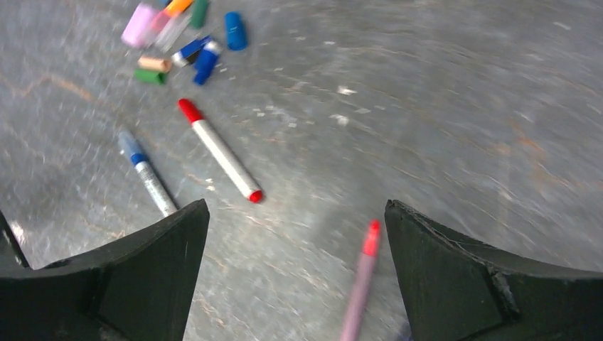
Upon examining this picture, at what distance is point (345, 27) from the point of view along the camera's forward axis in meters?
0.258

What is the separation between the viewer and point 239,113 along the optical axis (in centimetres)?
27.5

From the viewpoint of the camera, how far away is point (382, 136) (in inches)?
9.35

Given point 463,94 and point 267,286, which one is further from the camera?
point 267,286

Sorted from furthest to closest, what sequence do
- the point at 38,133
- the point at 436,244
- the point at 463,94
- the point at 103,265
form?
the point at 38,133
the point at 463,94
the point at 436,244
the point at 103,265

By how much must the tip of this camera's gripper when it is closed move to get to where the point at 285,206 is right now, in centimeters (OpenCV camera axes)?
(-1.0, 1.2, 10.2)

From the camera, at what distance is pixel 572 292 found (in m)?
0.047

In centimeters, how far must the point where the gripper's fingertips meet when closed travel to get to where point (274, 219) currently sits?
10.7

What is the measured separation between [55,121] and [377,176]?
1.156 feet

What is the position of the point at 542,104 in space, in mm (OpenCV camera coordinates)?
(167, -47, 210)

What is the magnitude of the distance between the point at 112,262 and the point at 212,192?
7.87 inches

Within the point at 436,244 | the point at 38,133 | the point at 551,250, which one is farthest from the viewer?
the point at 38,133

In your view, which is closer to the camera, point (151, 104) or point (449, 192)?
point (449, 192)

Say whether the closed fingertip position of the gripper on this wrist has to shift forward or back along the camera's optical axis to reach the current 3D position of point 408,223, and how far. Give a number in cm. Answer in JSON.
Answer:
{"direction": "back", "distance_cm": 3.3}

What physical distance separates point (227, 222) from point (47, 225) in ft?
0.696

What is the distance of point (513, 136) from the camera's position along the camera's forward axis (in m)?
0.212

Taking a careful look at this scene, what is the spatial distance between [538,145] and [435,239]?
170 mm

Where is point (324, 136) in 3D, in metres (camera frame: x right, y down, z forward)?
(0.020, -0.028, 0.250)

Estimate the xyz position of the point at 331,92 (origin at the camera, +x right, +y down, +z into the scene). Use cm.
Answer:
(2.6, -6.5, 25.4)

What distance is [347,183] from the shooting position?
24.0cm

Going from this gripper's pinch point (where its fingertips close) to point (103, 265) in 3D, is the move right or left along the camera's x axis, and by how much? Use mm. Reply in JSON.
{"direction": "left", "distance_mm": 45}

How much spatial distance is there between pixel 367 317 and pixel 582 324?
7.54 inches

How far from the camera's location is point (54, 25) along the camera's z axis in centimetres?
36.2

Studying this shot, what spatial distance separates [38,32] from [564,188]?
1.800 ft

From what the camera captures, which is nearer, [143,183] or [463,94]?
[463,94]

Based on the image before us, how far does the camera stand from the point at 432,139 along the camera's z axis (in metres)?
0.227

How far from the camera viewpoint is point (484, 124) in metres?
0.219
